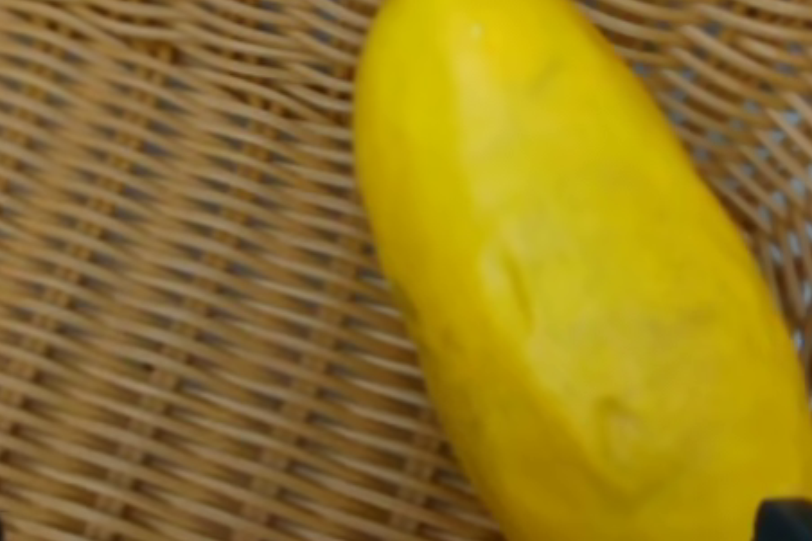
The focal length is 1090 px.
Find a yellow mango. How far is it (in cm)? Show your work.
Location: (615, 380)
Opposite edges: (426, 378), (735, 230)
Span in the image = sqrt((735 - 426)^2 + (378 - 230)^2) = 343 px
Real span: about 5.4 cm
Distance from the camera = focal length * real span / span in the image = 1090 * 5.4 / 343 = 17.2 cm
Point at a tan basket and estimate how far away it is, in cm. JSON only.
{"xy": [79, 295], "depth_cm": 21.4}
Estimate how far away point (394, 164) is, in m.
0.175
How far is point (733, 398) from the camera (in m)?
0.158
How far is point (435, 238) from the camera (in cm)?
17.0
